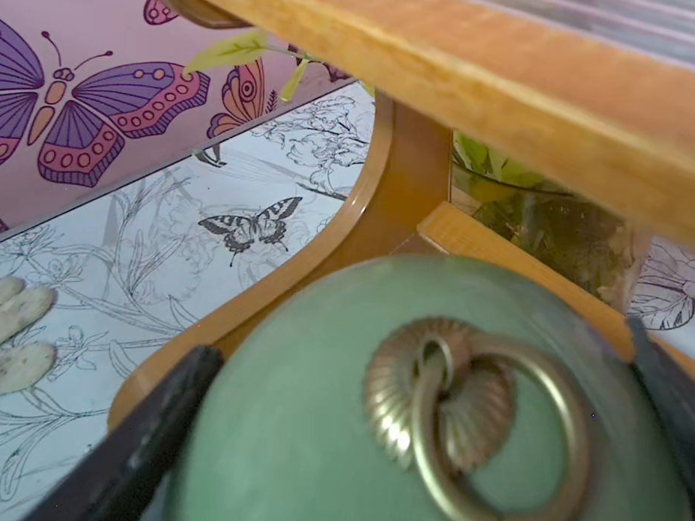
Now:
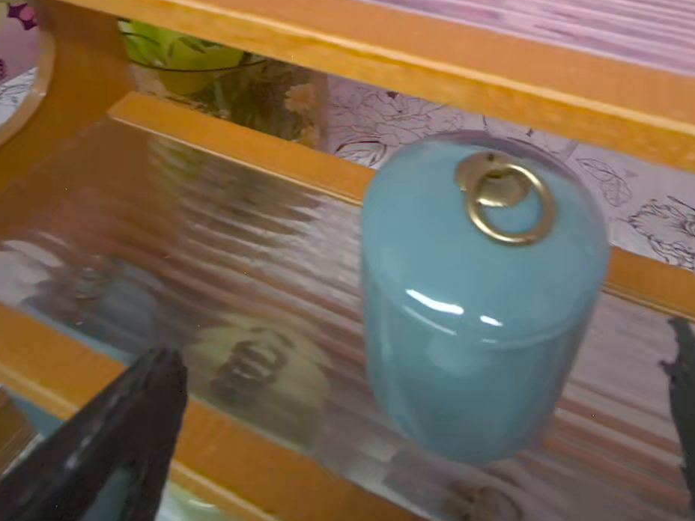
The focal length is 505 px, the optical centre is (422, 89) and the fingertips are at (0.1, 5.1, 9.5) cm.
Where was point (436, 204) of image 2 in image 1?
out of view
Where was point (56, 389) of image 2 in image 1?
out of view
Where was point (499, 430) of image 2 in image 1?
out of view
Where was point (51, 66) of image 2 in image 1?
[381, 168]
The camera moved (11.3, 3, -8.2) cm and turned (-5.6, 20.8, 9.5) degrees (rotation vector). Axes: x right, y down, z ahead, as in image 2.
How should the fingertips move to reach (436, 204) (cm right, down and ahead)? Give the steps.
Match in image 1: out of view, so can't triangulate
Depth ≈ 15.2 cm
Right of the camera ≈ 0.4 cm
Down from the camera ≈ 3.2 cm
Offset = (right, down, depth) − fingertips = (0.4, 3.2, 15.2) − (0.1, 5.1, 9.5) = (0.3, -1.9, 5.7) cm
Would closing now pinch that exact spot? no
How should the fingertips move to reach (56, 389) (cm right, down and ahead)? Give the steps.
Match in image 1: out of view, so can't triangulate
Depth ≈ 17.8 cm
Right of the camera ≈ -12.9 cm
Down from the camera ≈ 9.9 cm
Offset = (right, down, depth) − fingertips = (-12.9, 9.9, 17.8) − (0.1, 5.1, 9.5) = (-13.0, 4.8, 8.3) cm
Would closing now pinch that exact spot? no
